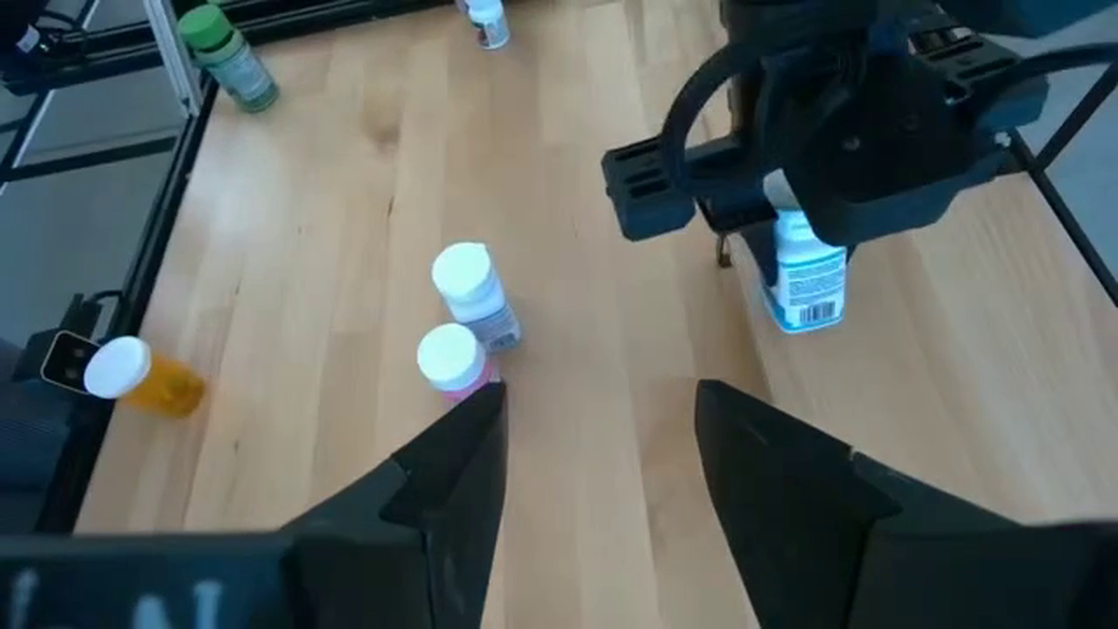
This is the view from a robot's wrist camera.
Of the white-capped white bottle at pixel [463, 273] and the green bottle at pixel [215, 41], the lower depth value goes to the white-capped white bottle.
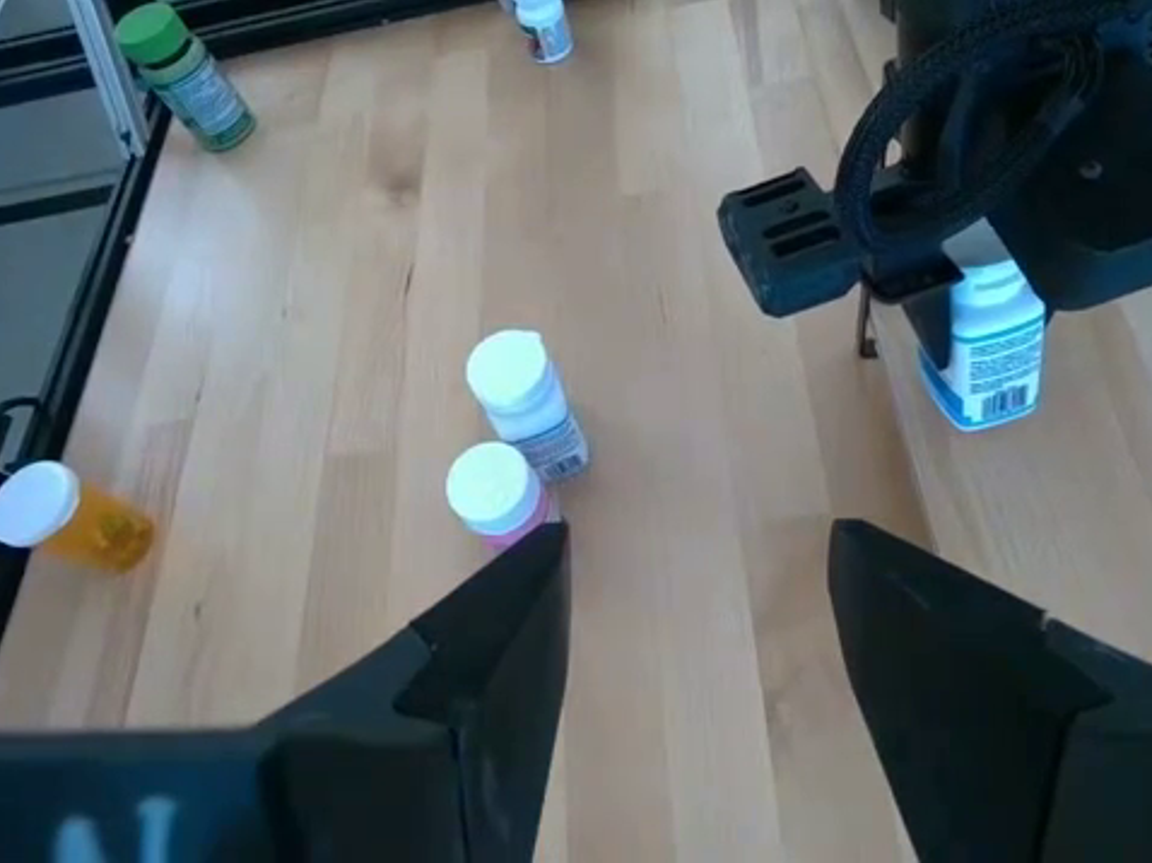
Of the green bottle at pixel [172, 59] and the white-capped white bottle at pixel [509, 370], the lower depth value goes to the white-capped white bottle.
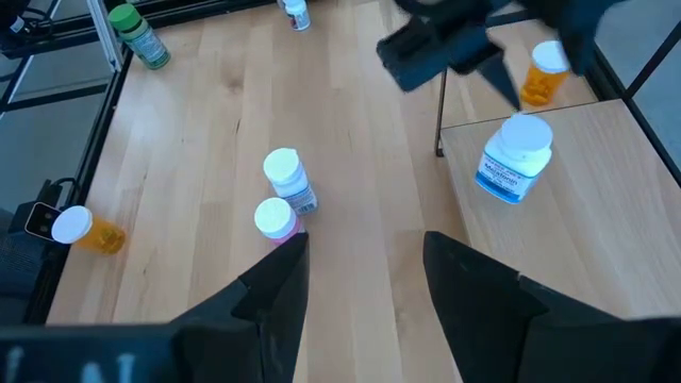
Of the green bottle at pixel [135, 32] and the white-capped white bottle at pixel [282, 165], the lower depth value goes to the white-capped white bottle.
